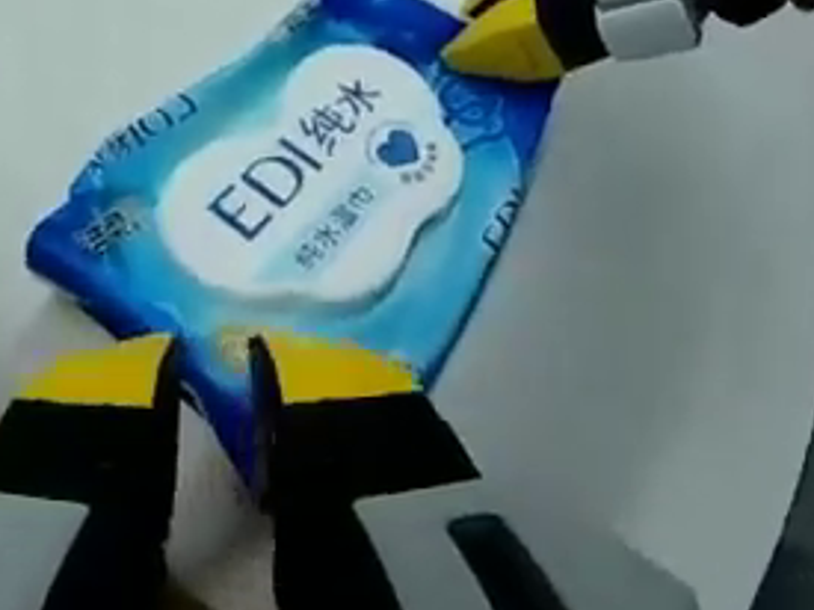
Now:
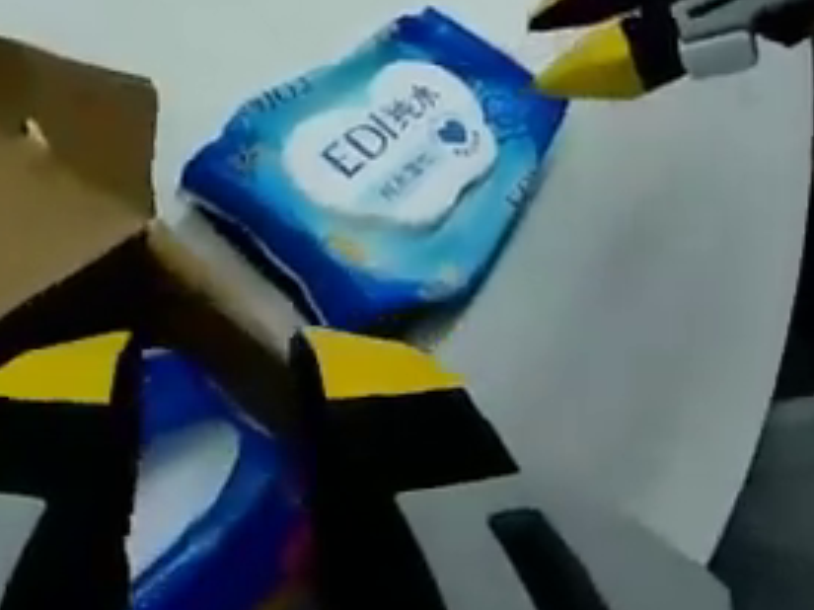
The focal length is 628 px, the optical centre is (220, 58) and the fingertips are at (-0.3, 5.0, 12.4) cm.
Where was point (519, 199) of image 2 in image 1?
[498, 237]
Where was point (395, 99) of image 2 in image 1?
[315, 108]
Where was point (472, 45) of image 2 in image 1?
[421, 13]
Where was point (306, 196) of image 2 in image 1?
[189, 275]
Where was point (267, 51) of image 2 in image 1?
[154, 51]
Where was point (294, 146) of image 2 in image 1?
[172, 201]
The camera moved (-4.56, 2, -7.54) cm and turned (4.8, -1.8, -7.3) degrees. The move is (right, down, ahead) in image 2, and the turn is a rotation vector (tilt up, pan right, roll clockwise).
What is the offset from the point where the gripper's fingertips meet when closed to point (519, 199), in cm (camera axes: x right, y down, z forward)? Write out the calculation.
Match in image 1: (498, 237)
Lens distortion: noticeable, but triangulation still works here
Without the rotation = (498, 237) rotated by (-4.8, 1.8, 7.3) degrees = (501, 336)
Disparity in y = 336 − 199 = 137 px
Pixels from centre = 336 − 58 = 278 px
Depth = (focal length × move down − pixels from centre × move ahead) ÷ disparity = (628 × 2 − 278 × (-7.54)) ÷ 137 = (1256 − (-2096.12)) ÷ 137 = 3352.12 ÷ 137 = 24.5 cm
Right of the camera ≈ 13.0 cm
Down from the camera ≈ 6.1 cm
Offset = (right, down, depth) − fingertips = (13.0, 6.1, 24.5) − (-0.3, 5.0, 12.4) = (13.3, 1.1, 12.1) cm
Between the fingers? no
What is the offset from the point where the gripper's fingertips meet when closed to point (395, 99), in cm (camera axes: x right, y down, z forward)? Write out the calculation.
Match in image 1: (315, 108)
Lens distortion: small
Without the rotation = (315, 108) rotated by (-4.8, 1.8, 7.3) degrees = (326, 175)
Disparity in y = 175 − 99 = 76 px
Pixels from centre = 175 − 58 = 117 px
Depth = (focal length × move down − pixels from centre × move ahead) ÷ disparity = (628 × 2 − 117 × (-7.54)) ÷ 76 = (1256 − (-882.18)) ÷ 76 = 2138.18 ÷ 76 = 28.1 cm
Right of the camera ≈ 8.1 cm
Down from the camera ≈ 1.9 cm
Offset = (right, down, depth) − fingertips = (8.1, 1.9, 28.1) − (-0.3, 5.0, 12.4) = (8.4, -3.1, 15.7) cm
Between the fingers? no
